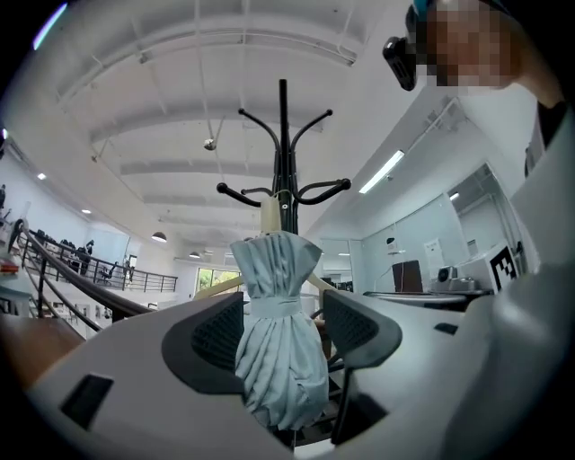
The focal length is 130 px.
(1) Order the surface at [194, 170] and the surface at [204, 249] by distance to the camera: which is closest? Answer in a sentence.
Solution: The surface at [194, 170] is closest.
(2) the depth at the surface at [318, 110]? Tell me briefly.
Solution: Depth: 1.72 meters.
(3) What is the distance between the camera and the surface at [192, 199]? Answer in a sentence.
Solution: I'd estimate 3.64 meters.
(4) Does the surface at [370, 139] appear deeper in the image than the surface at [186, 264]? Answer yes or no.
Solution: no
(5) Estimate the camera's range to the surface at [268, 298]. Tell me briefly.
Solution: 0.11 meters or so.
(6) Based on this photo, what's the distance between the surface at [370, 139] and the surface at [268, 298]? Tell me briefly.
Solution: approx 1.46 meters
